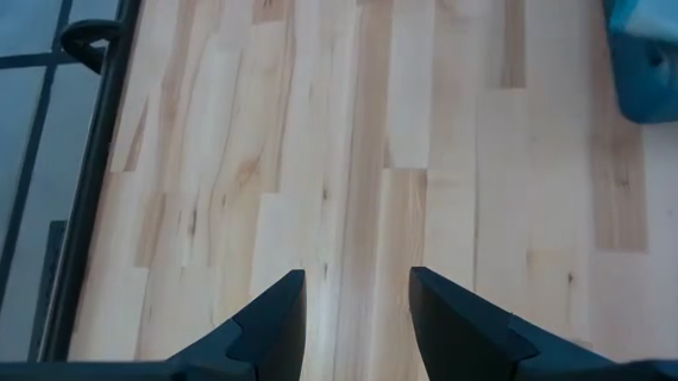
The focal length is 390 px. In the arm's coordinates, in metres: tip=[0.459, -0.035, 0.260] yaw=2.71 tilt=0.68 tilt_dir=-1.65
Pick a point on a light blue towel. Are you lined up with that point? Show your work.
Light blue towel: pixel (661, 19)
Going straight down, the gripper lands at: (412, 316)
Gap right in the image ≈ 0.195 m
Gap up in the image ≈ 0.200 m
Image right, in the arm's axes = (cos(yaw), sin(yaw)) = (cos(2.71), sin(2.71)) = (-0.908, 0.418)
Image up, in the arm's axes = (-sin(yaw), cos(yaw)) = (-0.418, -0.908)
Move = gap right × image right + gap up × image up = 0.195 × (-0.908, 0.418) + 0.200 × (-0.418, -0.908) = (-0.261, -0.100) m
Goal = tip + move = (0.459, -0.035) + (-0.261, -0.100) = (0.198, -0.135) m
Distance to move = √((-0.261)² + (-0.100)²) = 0.280 m
Lined up (within 0.02 m)? 0.280 ≥ 0.02, so no
